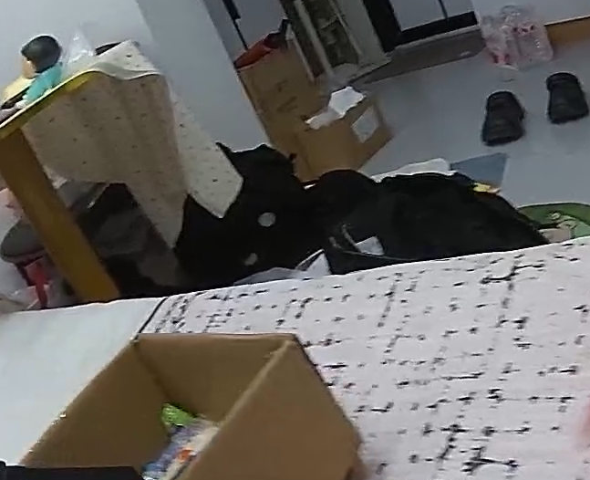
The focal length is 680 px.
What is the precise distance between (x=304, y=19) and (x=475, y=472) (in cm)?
305.2

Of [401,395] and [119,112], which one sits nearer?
[401,395]

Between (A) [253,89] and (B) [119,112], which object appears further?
(A) [253,89]

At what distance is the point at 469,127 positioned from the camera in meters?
2.02

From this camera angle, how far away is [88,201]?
155.7cm

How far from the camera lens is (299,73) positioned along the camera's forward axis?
2174 mm

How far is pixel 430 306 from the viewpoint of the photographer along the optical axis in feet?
1.52

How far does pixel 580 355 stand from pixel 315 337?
21.6 cm

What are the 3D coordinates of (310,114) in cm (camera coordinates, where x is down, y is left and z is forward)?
(-40.8, -4.0, 220.9)

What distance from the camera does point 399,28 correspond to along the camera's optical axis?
329.6 centimetres

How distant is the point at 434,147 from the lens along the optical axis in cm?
200.6

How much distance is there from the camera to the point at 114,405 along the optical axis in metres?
0.42

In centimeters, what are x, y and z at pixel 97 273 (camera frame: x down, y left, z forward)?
(5.2, 37.7, 125.0)

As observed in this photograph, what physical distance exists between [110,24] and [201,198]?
81.1 cm

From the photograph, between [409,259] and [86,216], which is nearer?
[409,259]

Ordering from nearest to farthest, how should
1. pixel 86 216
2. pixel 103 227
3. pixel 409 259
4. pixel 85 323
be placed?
pixel 85 323 → pixel 409 259 → pixel 86 216 → pixel 103 227

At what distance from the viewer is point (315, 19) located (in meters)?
3.23

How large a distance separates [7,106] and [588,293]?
97.5 centimetres

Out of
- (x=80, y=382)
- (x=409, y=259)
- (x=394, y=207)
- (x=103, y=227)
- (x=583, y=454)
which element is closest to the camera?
(x=583, y=454)

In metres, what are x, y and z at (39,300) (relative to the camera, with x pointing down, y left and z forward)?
(0.126, 0.635, 1.591)

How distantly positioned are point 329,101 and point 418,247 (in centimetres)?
118.9

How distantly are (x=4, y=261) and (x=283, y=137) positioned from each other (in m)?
0.92

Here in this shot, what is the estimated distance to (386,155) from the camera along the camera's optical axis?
2.13m
